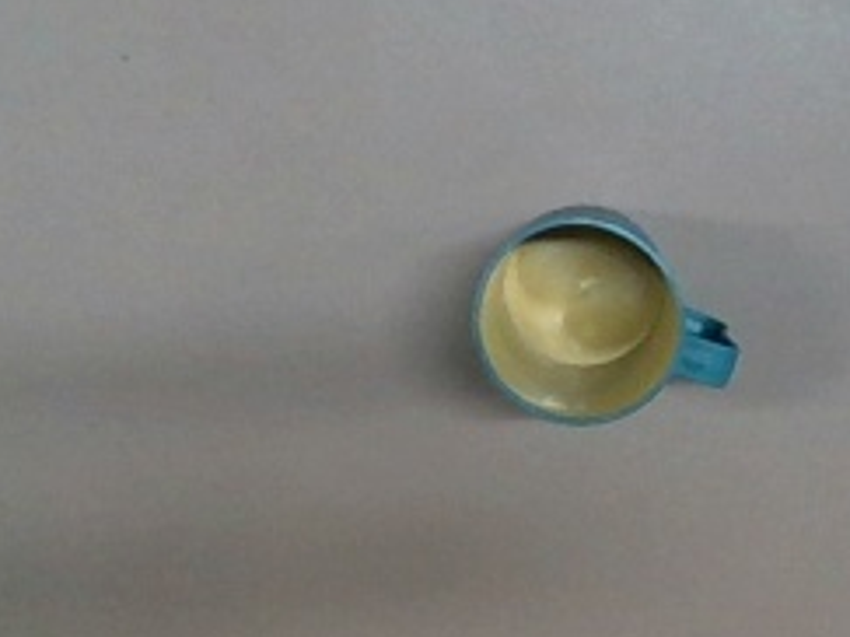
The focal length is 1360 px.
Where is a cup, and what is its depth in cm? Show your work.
Position in the image: (585, 327)
Endpoints: (515, 397), (667, 268)
Size in pixels = √((667 - 515)² + (397 - 268)²) = 199 px
Physical size ≈ 8.8 cm
Distance from the camera = focal length × physical size / size in pixels = 1360 × 8.8 / 199 = 60.1 cm
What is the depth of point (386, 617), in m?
0.656
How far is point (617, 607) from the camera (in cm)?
65.2
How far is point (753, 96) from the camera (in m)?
0.598
